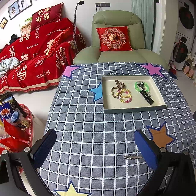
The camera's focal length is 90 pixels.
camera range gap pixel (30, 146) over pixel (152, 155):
40.5 centimeters.
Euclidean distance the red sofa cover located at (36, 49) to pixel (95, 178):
189.9 centimeters.
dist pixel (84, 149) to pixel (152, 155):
27.7 centimeters.
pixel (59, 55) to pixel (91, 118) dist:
87.7 centimeters.
